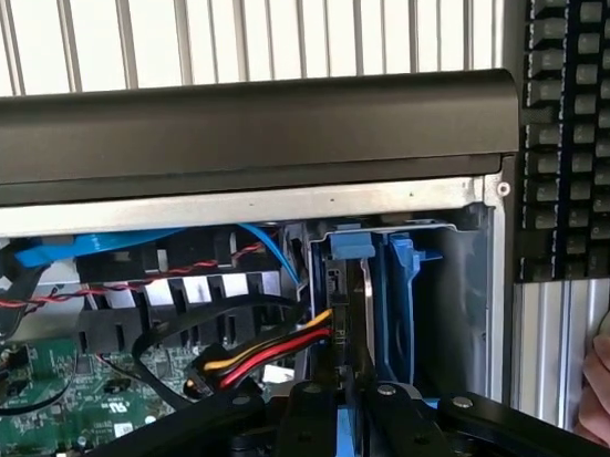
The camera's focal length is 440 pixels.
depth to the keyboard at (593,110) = 290 millimetres
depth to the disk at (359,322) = 180 millimetres
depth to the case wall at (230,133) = 149 millimetres
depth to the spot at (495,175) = 156 millimetres
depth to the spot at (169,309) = 237 millimetres
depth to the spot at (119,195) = 152 millimetres
